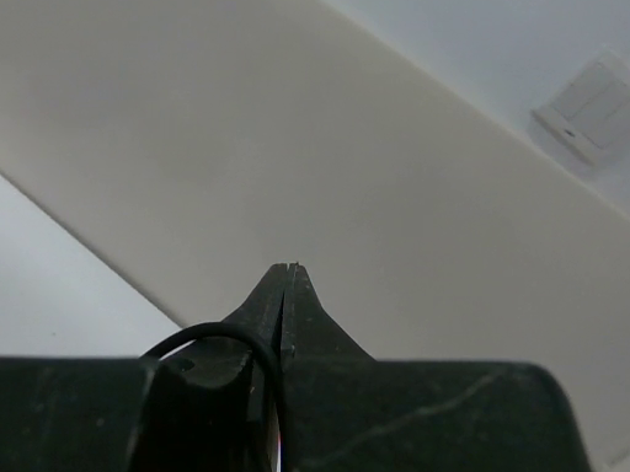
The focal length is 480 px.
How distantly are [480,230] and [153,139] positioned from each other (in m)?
0.422

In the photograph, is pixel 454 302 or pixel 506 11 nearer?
pixel 506 11

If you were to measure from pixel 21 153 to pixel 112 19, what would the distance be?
0.912 feet

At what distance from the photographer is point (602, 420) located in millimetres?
589

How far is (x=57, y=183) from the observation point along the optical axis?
71.3 cm

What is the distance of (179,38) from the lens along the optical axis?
553mm

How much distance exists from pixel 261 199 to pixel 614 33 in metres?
0.414

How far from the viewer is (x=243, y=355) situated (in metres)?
0.080

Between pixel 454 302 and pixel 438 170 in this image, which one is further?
pixel 454 302

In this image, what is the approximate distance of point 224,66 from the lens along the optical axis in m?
0.550

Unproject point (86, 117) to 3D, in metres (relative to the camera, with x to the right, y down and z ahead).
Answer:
(-0.311, -0.162, 0.643)

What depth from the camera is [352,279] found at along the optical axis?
618 millimetres

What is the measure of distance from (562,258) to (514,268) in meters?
0.050

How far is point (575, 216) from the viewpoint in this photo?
1.650 feet

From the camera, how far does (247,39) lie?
52.8 centimetres

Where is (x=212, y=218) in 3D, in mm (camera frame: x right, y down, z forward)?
(-138, -24, 648)

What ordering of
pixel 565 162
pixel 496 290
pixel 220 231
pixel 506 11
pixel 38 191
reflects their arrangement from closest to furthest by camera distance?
pixel 506 11 → pixel 565 162 → pixel 496 290 → pixel 220 231 → pixel 38 191

